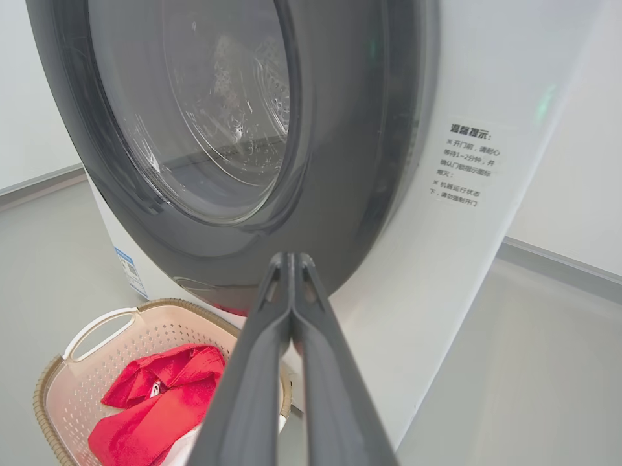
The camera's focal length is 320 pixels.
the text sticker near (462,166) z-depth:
8.2 inches.
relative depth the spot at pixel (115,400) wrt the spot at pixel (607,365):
-7.3 inches.
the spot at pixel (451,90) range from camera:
7.8 inches.
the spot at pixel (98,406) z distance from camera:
15.5 inches.
